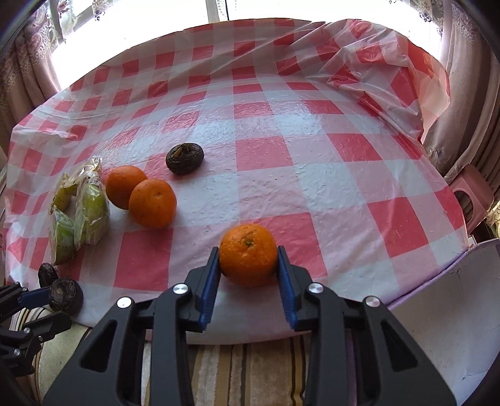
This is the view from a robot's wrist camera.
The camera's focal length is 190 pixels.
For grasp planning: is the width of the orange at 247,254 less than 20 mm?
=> No
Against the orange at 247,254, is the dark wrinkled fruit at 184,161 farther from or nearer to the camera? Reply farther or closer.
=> Farther
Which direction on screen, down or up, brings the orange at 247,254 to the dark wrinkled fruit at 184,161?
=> Up
